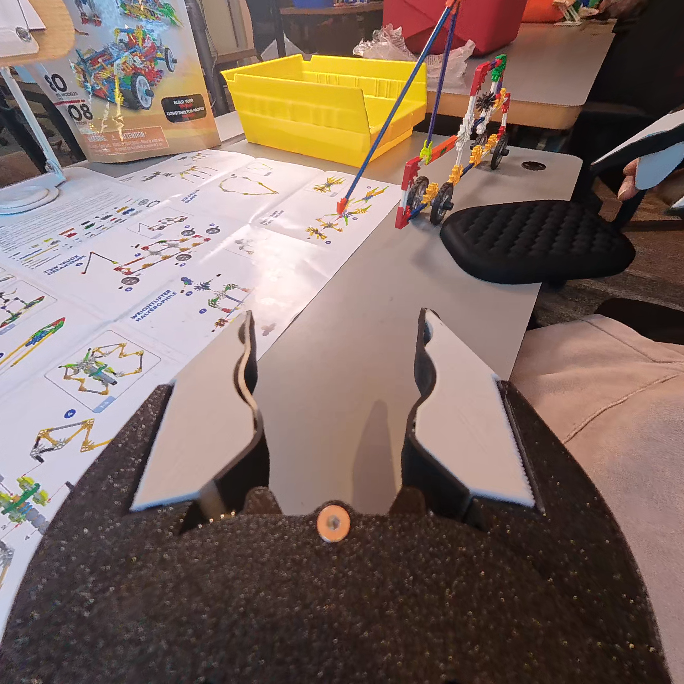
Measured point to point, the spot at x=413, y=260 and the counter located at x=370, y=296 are 74 mm apart.
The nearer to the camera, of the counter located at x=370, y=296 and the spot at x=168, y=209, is the counter located at x=370, y=296.
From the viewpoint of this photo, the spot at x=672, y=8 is 741 mm away.
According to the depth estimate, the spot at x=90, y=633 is 41 mm from the camera.
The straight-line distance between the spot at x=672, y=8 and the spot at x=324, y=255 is 1237 mm.
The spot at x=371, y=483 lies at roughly 171 mm from the camera.
